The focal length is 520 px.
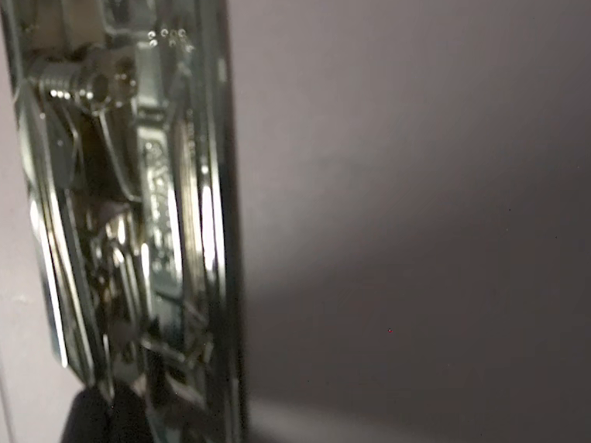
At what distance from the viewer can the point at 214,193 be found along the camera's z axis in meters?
0.071

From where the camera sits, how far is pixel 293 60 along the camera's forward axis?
0.206ft

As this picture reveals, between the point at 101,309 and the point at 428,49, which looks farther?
the point at 101,309

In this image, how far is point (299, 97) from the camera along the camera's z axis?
0.213 ft

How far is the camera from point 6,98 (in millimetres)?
75

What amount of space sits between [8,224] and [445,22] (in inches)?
2.93

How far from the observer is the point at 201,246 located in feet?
0.249

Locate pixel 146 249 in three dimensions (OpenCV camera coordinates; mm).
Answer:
(-22, 4, 78)

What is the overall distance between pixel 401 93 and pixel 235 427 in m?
0.055

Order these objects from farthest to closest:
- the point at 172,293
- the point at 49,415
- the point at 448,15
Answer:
the point at 49,415 → the point at 172,293 → the point at 448,15

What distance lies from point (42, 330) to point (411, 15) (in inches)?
3.23

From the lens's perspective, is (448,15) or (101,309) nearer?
(448,15)

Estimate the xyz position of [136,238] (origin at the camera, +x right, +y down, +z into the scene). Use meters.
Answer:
(-0.023, 0.003, 0.077)

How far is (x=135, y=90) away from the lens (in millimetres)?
67

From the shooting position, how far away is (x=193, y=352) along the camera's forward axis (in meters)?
0.085

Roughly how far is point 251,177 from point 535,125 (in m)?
0.030

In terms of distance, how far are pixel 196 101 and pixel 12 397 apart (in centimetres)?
8.3

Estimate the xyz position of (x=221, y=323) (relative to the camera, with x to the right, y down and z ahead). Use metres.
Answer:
(-0.011, 0.014, 0.081)

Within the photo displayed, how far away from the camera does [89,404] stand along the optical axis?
0.087 meters

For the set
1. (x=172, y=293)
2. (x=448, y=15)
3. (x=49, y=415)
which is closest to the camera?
(x=448, y=15)

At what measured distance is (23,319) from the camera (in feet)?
0.320

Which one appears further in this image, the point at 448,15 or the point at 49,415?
the point at 49,415
